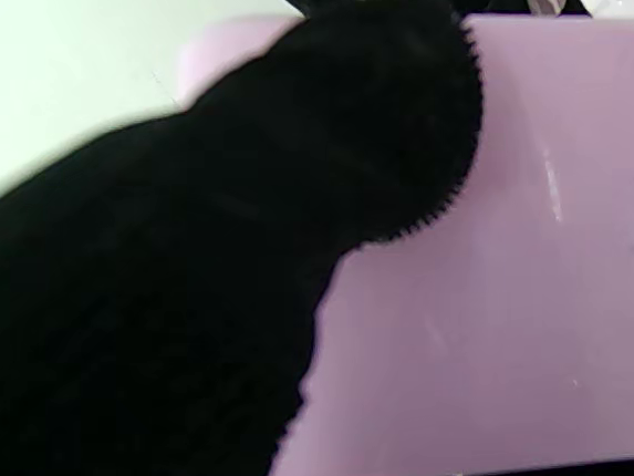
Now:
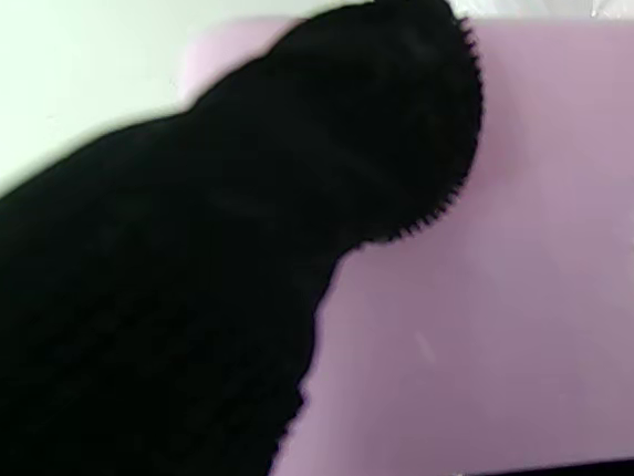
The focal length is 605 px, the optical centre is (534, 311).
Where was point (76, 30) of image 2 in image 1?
[69, 24]
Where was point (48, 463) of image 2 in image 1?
on the gripper
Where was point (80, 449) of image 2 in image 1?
on the gripper
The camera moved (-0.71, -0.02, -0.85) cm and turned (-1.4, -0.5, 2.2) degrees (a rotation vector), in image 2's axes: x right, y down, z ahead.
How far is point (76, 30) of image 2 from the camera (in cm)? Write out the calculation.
Same point in image 1: (69, 24)
Lens distortion: too large to triangulate
Depth ≈ 52.9 cm
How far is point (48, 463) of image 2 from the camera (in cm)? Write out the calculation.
Same point in image 1: it moves with the camera, so can't triangulate
Depth ≈ 4.6 cm
